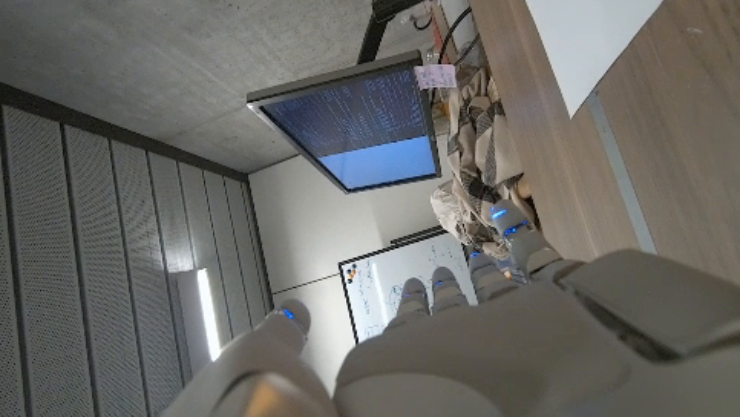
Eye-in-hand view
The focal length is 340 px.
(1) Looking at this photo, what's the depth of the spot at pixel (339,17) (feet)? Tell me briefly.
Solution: 4.9 ft or so.
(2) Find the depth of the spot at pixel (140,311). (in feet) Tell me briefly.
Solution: About 5.1 ft from the camera.
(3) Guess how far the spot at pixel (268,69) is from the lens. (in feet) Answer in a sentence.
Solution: It's roughly 5.5 ft from the lens.
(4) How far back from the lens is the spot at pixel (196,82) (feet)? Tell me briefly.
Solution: Maybe 5.3 ft.
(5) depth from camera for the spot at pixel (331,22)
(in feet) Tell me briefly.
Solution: Roughly 5.0 ft.
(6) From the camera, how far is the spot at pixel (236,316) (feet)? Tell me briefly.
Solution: Maybe 6.9 ft.
